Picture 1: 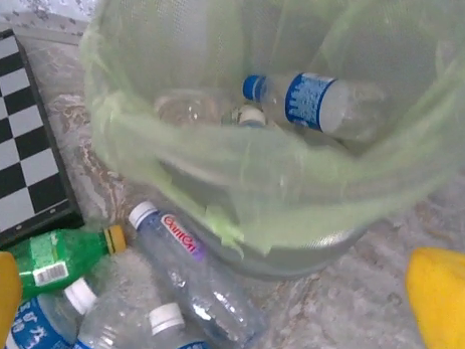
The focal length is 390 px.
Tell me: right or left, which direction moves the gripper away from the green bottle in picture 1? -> right
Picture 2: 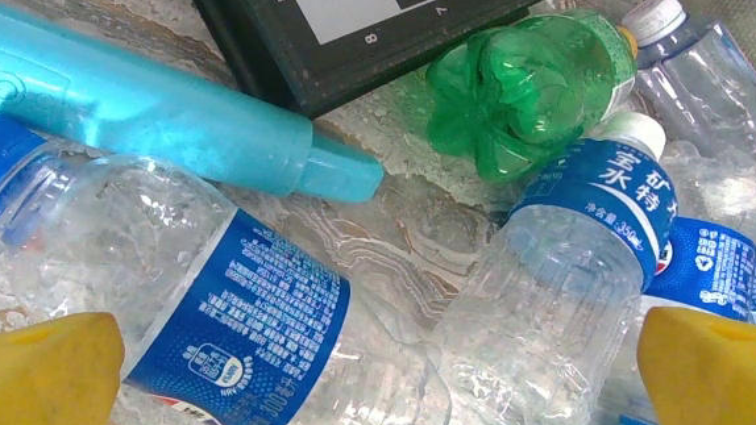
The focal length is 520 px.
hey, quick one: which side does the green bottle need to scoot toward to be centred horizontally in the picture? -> left
